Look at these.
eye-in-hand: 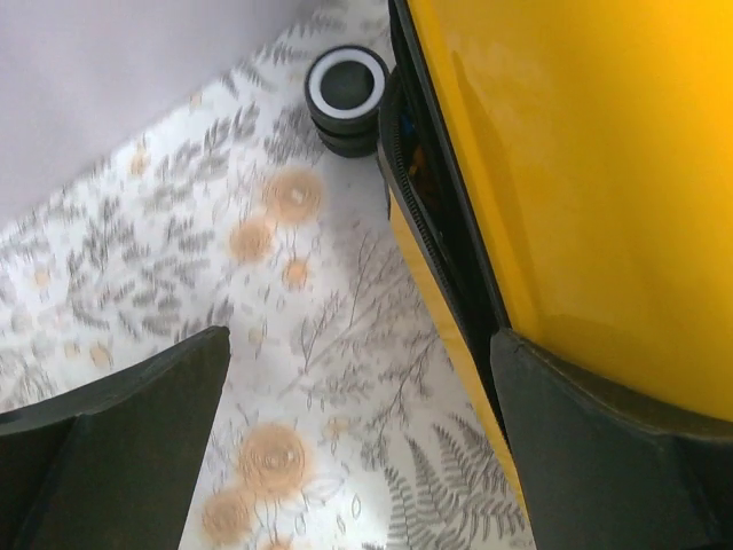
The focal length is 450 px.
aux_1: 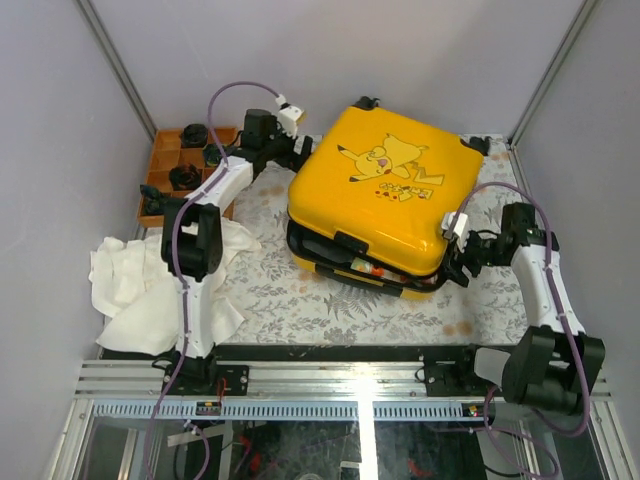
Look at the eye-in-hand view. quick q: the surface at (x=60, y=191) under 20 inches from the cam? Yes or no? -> yes
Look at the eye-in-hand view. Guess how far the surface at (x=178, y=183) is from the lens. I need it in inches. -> 12.1
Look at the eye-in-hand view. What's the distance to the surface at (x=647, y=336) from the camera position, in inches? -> 3.8
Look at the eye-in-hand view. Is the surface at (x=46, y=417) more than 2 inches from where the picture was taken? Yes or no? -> yes
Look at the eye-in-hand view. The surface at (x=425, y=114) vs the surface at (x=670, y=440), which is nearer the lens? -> surface at (x=670, y=440)
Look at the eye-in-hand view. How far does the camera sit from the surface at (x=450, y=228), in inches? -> 6.2
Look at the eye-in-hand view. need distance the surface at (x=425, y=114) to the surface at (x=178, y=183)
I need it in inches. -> 8.5
